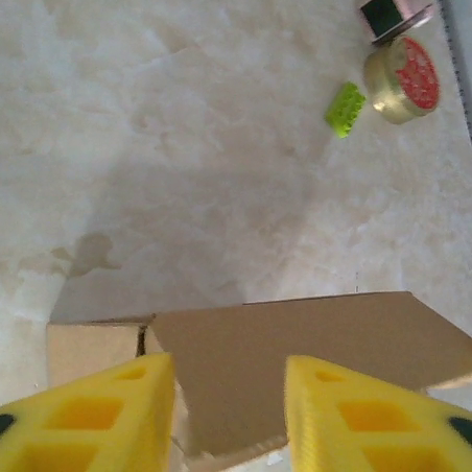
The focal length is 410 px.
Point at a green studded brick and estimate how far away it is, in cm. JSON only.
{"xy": [344, 111], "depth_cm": 43.9}
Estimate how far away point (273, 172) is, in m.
0.38
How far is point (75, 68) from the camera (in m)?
0.29
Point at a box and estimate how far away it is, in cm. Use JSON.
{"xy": [230, 351], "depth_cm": 13.7}
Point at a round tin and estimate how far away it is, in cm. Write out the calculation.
Position in the image: (399, 72)
Edges: (384, 46), (419, 116)
Span in the image = sqrt((419 - 384)^2 + (116 - 46)^2) = 78 px
Real span: about 9.1 cm
Depth = focal length * real span / span in the image = 410 * 9.1 / 78 = 47.8 cm
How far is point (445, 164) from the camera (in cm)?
56.1
